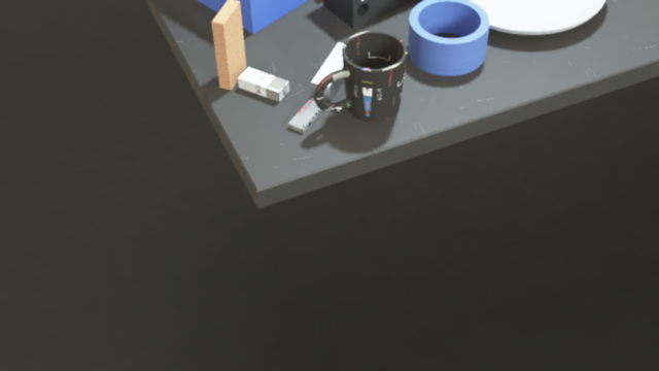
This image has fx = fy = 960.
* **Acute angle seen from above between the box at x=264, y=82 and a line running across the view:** 29 deg
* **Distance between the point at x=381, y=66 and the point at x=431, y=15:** 124 millimetres
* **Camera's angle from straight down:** 44 deg
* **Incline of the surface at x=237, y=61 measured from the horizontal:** 90 deg
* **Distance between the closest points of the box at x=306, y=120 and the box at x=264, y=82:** 32 millimetres
